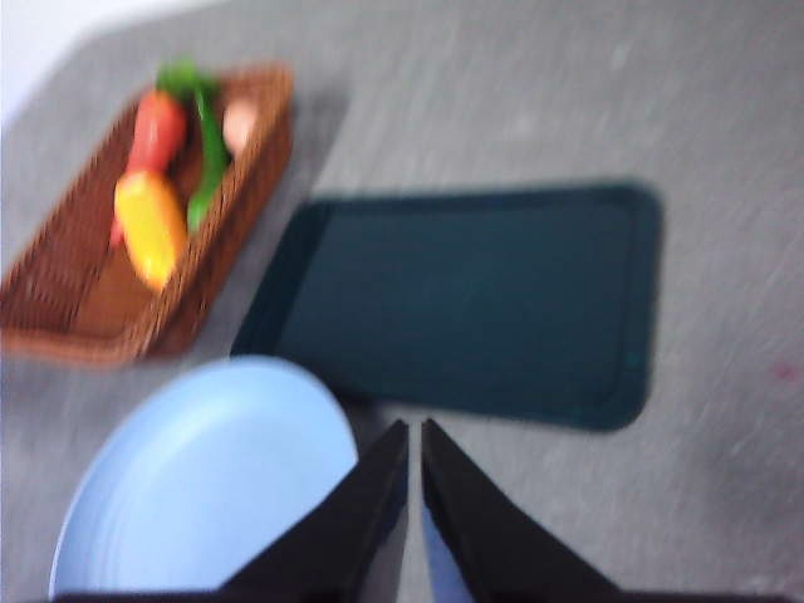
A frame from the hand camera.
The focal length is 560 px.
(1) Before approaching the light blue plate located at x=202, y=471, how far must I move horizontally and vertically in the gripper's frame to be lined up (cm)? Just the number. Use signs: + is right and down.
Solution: (-13.2, 15.8)
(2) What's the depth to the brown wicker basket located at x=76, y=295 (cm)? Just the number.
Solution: 46.4
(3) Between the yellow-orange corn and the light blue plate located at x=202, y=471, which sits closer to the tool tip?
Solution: light blue plate
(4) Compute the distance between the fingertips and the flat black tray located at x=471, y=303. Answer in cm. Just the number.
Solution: 22.5
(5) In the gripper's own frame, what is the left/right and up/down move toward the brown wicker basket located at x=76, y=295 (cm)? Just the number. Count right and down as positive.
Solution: (-27.4, 9.3)
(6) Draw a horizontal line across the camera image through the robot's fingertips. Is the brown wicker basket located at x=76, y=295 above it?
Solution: yes
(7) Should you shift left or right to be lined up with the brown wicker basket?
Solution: left
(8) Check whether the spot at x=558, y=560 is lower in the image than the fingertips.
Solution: yes
